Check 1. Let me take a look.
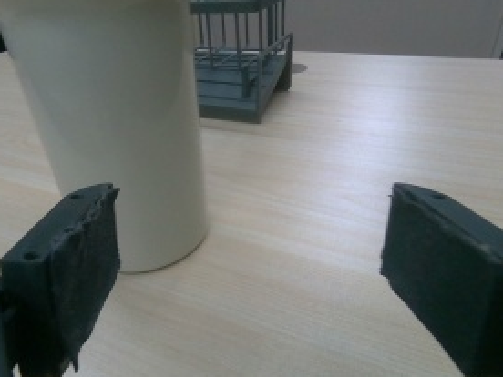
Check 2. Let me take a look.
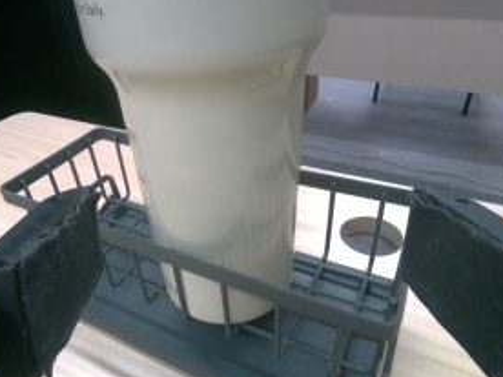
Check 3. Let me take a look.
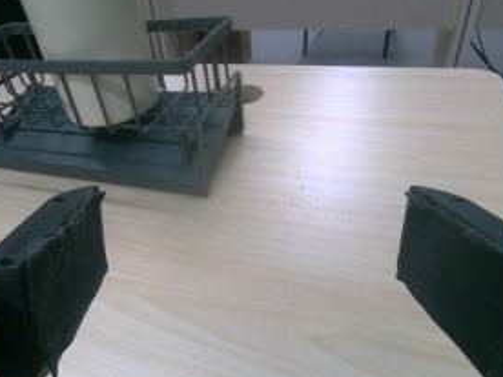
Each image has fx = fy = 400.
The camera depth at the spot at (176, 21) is 30.9 centimeters.
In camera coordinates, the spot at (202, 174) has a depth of 28.5 centimeters.
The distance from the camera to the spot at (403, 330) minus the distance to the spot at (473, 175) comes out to -9.3 centimeters.
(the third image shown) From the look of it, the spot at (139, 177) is 29.9 centimeters from the camera.
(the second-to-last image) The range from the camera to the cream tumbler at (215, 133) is 14.6 centimeters.
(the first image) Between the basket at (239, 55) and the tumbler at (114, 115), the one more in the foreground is the tumbler.
